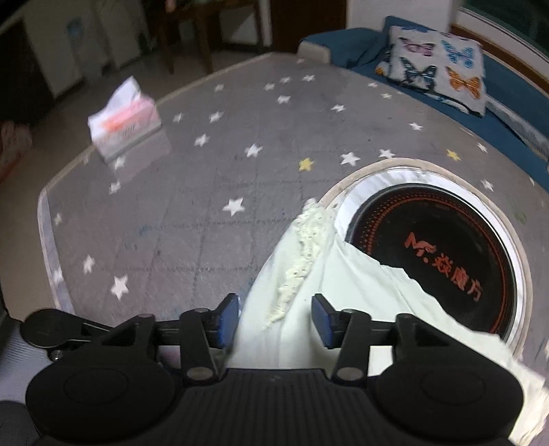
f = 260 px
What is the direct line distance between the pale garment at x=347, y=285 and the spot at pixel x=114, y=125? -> My estimate is 417 millimetres.
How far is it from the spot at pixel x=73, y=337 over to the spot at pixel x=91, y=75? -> Around 4906 millimetres, point to point.
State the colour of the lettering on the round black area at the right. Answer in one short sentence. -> The lettering is red.
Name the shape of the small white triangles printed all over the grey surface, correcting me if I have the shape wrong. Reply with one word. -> Stars
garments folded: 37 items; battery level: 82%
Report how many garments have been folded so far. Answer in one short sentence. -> So far, 37 garments have been folded.
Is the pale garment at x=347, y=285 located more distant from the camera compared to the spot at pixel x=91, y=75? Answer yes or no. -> no
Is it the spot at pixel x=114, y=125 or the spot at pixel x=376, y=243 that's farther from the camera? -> I'd go with the spot at pixel x=114, y=125.
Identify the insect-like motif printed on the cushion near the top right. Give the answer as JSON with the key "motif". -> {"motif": "butterfly"}
